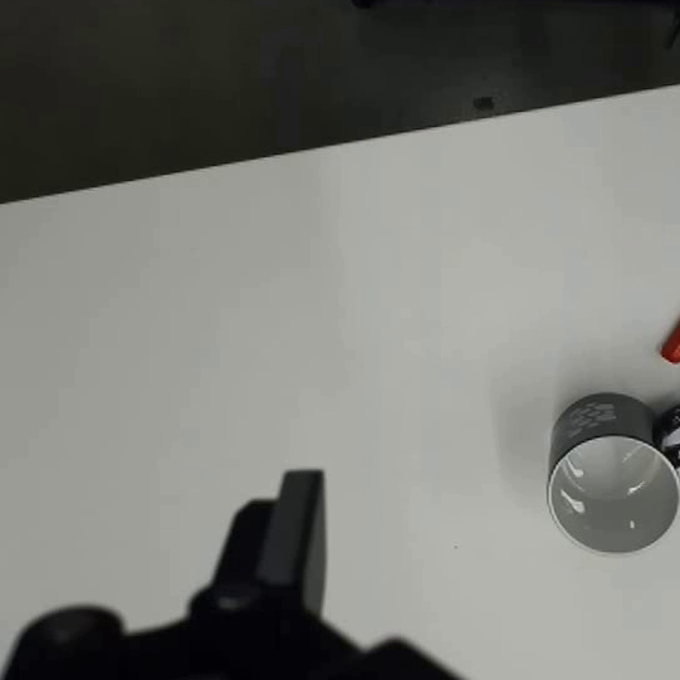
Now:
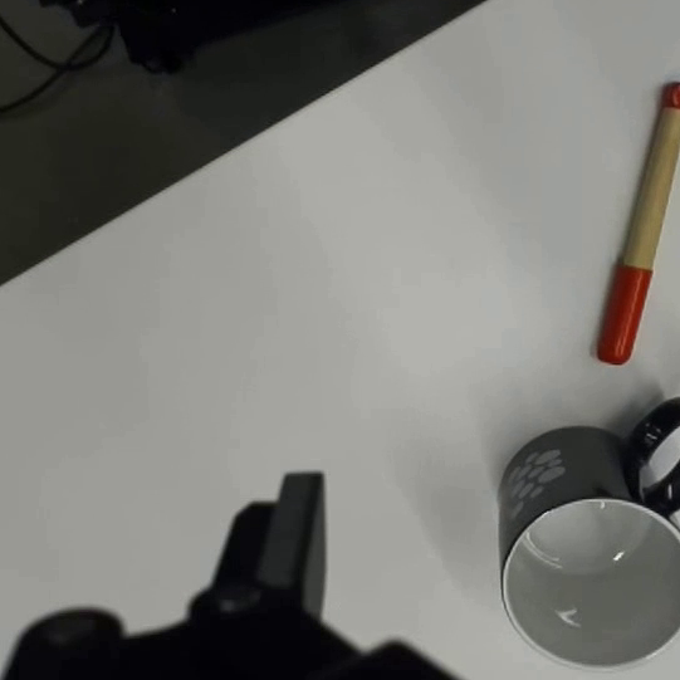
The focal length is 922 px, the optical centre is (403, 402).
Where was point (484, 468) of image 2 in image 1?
[552, 402]
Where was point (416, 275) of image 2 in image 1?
[557, 253]
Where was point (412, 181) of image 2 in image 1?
[580, 188]
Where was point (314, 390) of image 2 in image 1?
[455, 308]
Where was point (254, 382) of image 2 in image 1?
[415, 288]
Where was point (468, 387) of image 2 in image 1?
[563, 343]
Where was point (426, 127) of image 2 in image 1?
[604, 155]
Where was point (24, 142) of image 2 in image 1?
[216, 20]
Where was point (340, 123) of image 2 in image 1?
[545, 131]
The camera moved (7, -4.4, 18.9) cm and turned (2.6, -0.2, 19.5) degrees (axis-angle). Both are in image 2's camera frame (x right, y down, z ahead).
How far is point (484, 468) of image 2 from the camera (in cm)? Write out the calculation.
In image 1: (552, 402)
Lens distortion: small
Without the rotation = (552, 402) rotated by (-2.6, 0.2, -19.5) degrees = (554, 393)
Parallax in y = 393 - 468 = -75 px
Pixels from centre = 393 - 402 = -9 px
Depth = (focal length × move down - pixels from centre × move ahead) / parallax = (922 × (-4.4) - (-9) × 18.9) / (-75) = (-4056.8 - (-170.1)) / (-75) = -3886.7 / (-75) = 51.8 cm
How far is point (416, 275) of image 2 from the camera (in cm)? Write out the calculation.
In image 1: (557, 253)
Lens distortion: small
Without the rotation = (557, 253) rotated by (-2.6, 0.2, -19.5) degrees = (508, 252)
Parallax in x = 508 - 416 = 92 px
Pixels from centre = 508 - 403 = 105 px
Depth = (focal length × move right - pixels from centre × move ahead) / parallax = (922 × 7 - 105 × 18.9) / 92 = (6454 - 1984.5) / 92 = 4469.5 / 92 = 48.6 cm
